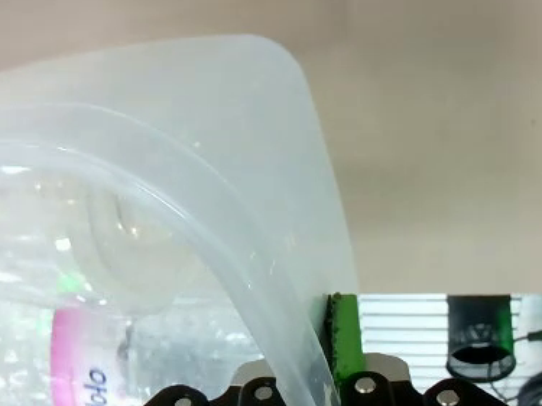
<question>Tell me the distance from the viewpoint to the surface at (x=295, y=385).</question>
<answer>110 millimeters</answer>
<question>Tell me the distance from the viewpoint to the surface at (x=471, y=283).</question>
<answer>392 millimeters</answer>
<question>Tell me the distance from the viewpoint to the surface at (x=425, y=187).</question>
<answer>345 millimeters</answer>
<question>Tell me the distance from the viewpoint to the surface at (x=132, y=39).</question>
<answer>324 millimeters</answer>
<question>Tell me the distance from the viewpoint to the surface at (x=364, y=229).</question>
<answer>382 millimeters</answer>
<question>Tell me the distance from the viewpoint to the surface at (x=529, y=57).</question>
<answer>268 millimeters</answer>
